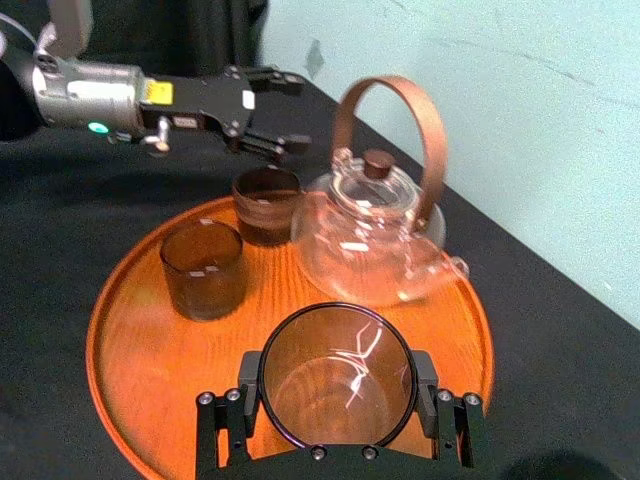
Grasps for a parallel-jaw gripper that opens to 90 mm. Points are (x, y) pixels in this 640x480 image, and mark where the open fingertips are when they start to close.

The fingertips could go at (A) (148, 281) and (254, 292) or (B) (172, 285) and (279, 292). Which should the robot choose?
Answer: A

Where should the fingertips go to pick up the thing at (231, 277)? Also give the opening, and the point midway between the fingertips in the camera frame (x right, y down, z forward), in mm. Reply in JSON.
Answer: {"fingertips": [[151, 279], [256, 263]], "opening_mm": 87, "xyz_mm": [-100, 22, 337]}

